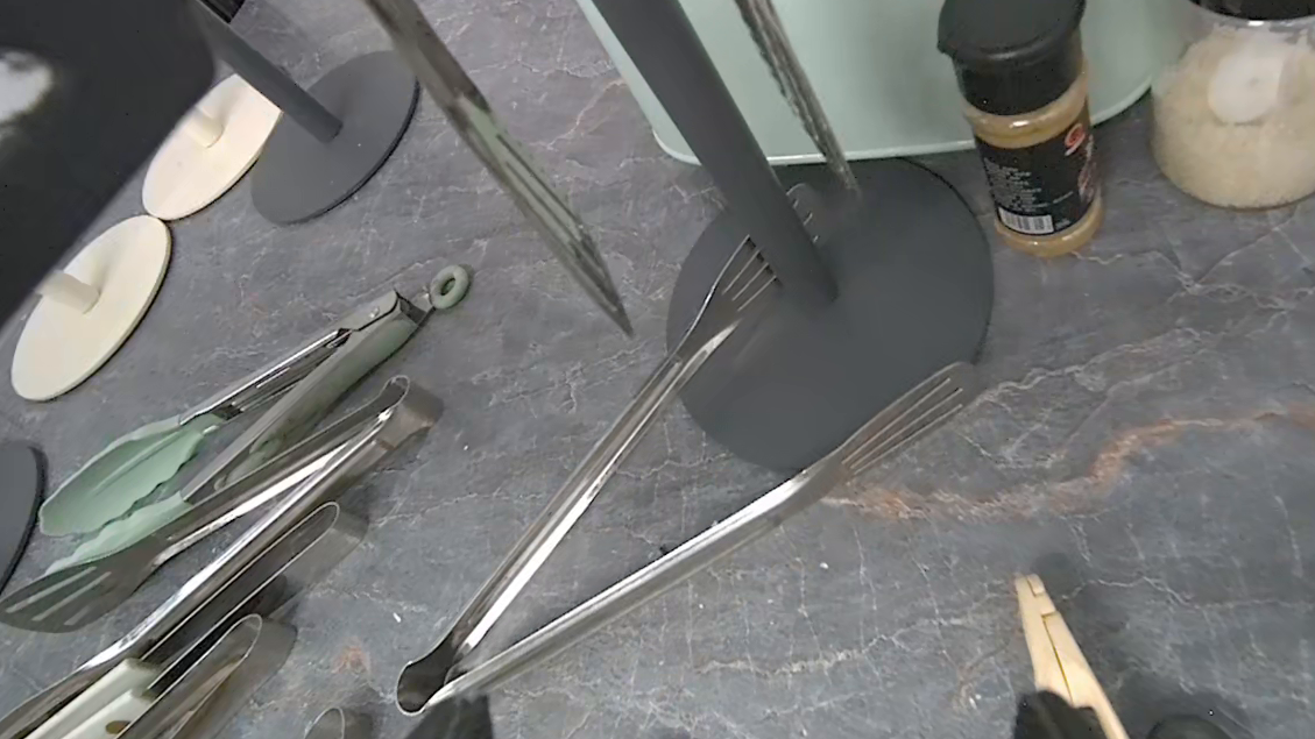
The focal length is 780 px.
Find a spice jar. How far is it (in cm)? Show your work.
Location: (1016, 4)
Opposite edges: (965, 110), (1087, 100)
Size in the image = sqrt((1087 - 965)^2 + (110 - 100)^2) = 122 px
True size ≈ 3.6 cm
Distance = focal length * true size / size in the image = 780 * 3.6 / 122 = 23.0 cm
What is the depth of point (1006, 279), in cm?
30.2
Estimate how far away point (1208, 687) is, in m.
0.22
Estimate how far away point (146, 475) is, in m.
0.44
